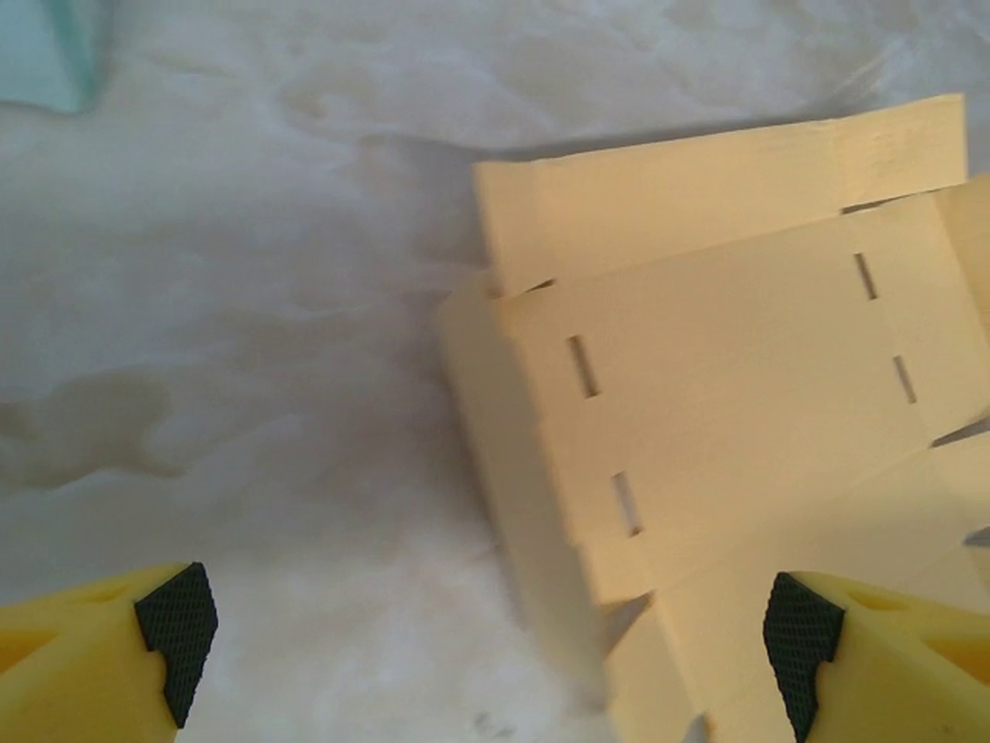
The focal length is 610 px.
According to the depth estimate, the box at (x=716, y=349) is 21.7 cm from the camera.
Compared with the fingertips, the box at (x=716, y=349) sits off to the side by 8.1 cm to the right.
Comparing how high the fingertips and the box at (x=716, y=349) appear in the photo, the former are lower.
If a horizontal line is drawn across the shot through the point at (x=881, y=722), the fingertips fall above it.
